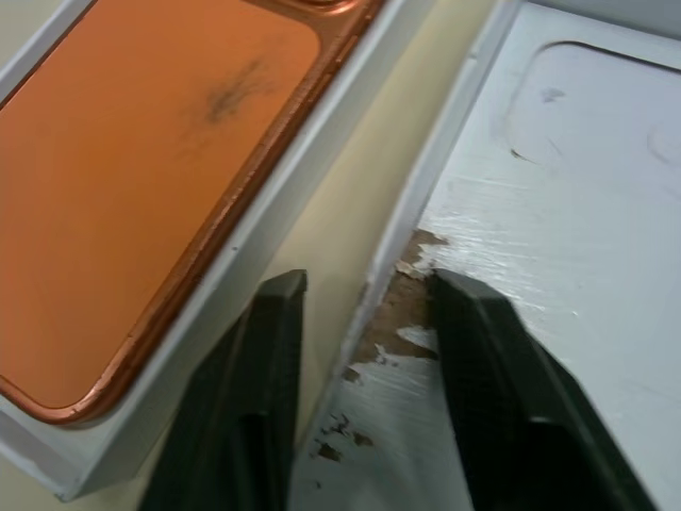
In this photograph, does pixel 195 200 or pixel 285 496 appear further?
pixel 195 200

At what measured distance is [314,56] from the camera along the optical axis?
0.11 m

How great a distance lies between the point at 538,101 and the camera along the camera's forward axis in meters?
0.11

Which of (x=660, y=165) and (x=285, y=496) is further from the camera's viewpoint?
(x=660, y=165)

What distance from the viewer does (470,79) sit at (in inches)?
4.38

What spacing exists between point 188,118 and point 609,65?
0.12 meters

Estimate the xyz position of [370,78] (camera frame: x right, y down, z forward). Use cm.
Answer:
(1.0, -4.9, 11.5)

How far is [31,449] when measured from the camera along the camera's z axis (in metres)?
0.08

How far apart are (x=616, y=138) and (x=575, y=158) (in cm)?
1.3

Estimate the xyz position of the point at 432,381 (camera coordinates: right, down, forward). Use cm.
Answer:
(2.1, 2.8, 9.2)

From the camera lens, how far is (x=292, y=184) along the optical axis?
0.339 ft

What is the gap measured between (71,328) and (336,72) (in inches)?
3.39

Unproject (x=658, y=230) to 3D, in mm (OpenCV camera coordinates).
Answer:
(79, -6, 101)

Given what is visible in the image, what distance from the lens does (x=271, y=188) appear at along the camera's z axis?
99mm

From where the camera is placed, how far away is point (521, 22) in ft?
0.40

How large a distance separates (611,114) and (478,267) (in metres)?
0.06

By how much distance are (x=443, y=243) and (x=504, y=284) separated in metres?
0.02

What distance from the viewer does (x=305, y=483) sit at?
87 mm

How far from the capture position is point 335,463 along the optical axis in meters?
0.09

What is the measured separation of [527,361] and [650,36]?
11.0cm
